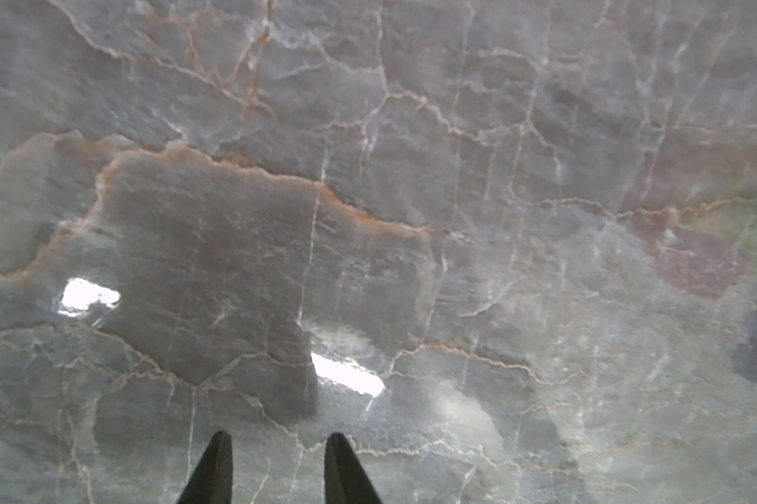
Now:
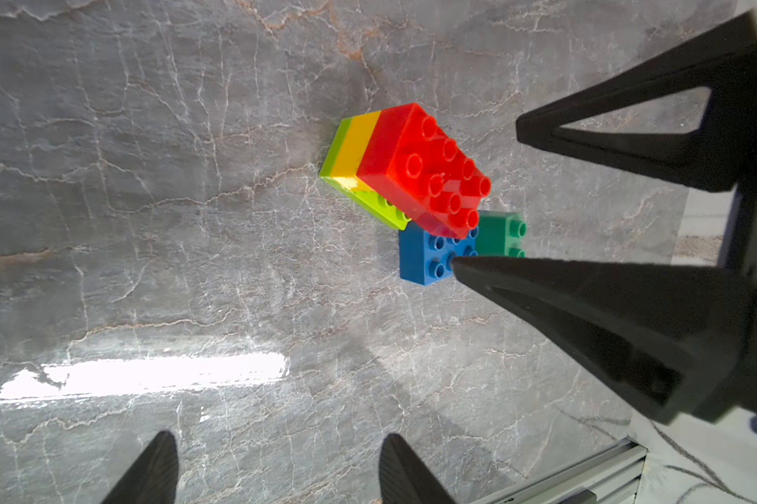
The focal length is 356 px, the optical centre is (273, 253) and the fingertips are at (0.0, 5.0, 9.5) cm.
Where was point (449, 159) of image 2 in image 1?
out of view
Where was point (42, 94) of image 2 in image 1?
[503, 12]
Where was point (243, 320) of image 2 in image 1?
[585, 390]
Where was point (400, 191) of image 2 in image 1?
out of view
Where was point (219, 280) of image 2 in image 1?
[582, 328]
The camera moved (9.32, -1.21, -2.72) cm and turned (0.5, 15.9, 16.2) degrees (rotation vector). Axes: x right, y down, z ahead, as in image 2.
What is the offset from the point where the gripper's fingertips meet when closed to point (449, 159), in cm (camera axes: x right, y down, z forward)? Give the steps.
In image 1: out of view, so can't triangulate
Depth by eye ≈ 16.1 cm
Right of the camera ≈ 8.0 cm
Down from the camera ≈ -4.0 cm
Offset = (right, down, depth) − fingertips = (8.0, -4.0, 16.1) − (0.0, 5.0, 9.5) = (8.0, -9.0, 6.6) cm
Is that point where the fingertips would close? no
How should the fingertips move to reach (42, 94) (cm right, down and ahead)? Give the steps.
In image 1: (503, 12)
Lens distortion: small
Without the rotation = (503, 12) rotated by (-0.5, -15.9, -16.2) degrees = (318, 4)
Parallax in x = 318 − 42 = 276 px
Pixels from centre = 318 − 273 = 45 px
Depth = (focal length × move right − pixels from centre × move ahead) / parallax = (356 × 9.32 − 45 × (-2.72)) / 276 = (3317.92 − (-122.4)) / 276 = 3440.32 / 276 = 12.5 cm
Right of the camera ≈ -8.2 cm
Down from the camera ≈ -5.3 cm
Offset = (right, down, depth) − fingertips = (-8.2, -5.3, 12.5) − (0.0, 5.0, 9.5) = (-8.2, -10.3, 3.0) cm
Is that point where the fingertips would close? no
